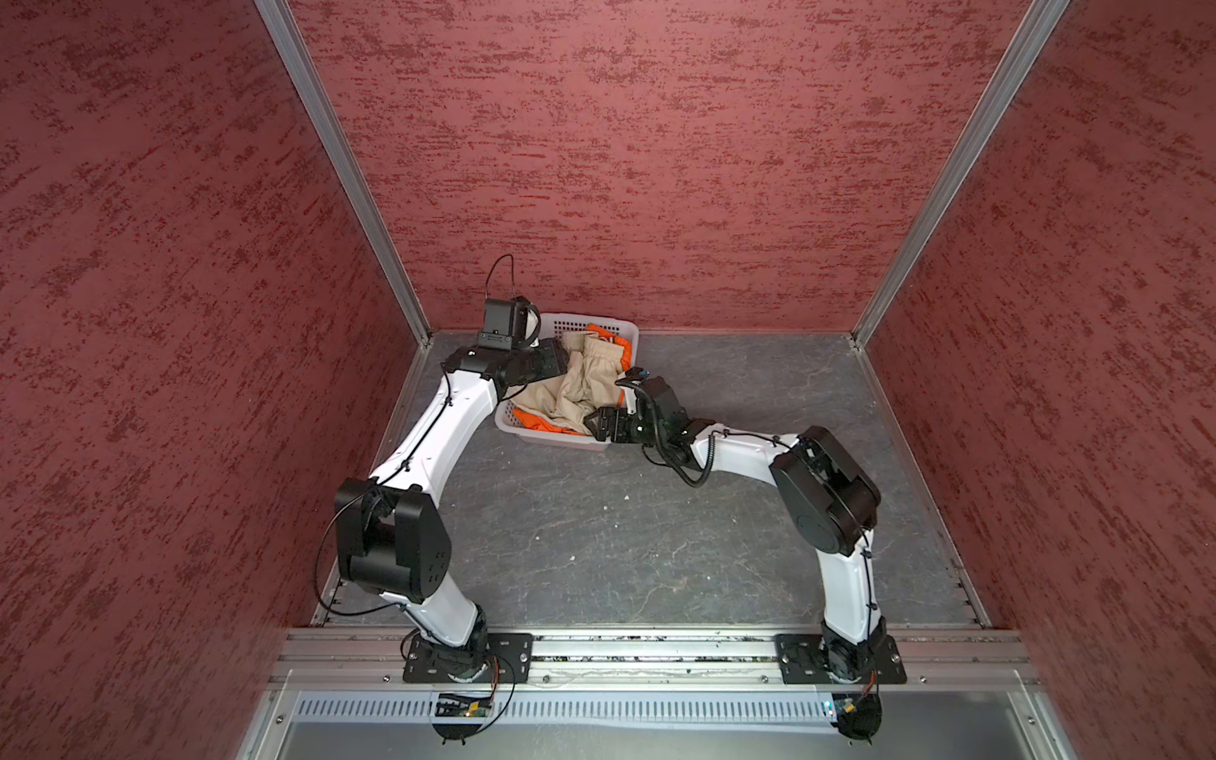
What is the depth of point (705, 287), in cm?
115.7
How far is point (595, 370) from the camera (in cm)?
96.3
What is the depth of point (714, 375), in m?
1.154
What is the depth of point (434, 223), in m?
1.024
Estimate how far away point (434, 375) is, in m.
1.145
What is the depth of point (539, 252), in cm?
107.7
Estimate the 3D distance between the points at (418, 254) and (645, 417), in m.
0.703
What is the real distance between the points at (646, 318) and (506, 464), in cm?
53.1
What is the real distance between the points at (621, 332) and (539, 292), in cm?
23.7
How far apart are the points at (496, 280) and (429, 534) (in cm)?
79.9
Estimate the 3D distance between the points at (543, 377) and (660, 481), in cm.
35.7
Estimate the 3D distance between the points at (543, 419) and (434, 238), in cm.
50.1
